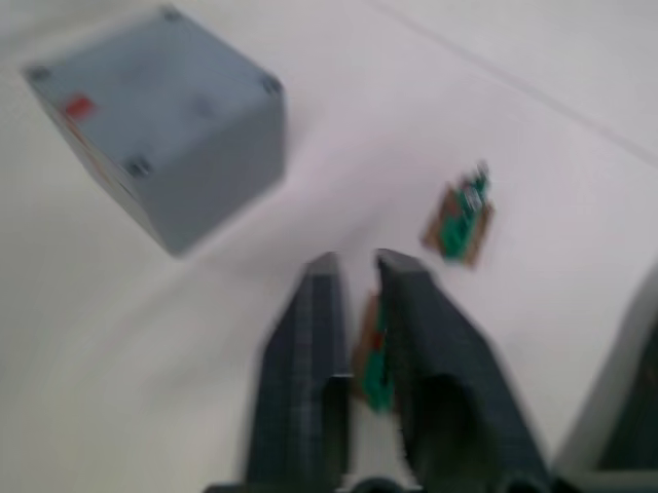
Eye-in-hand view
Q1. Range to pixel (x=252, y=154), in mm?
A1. 168

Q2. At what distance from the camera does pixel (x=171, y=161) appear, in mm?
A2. 134

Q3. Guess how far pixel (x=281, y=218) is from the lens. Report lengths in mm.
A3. 195

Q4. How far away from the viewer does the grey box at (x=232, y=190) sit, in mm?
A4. 173

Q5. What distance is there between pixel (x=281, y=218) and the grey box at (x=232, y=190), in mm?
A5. 30

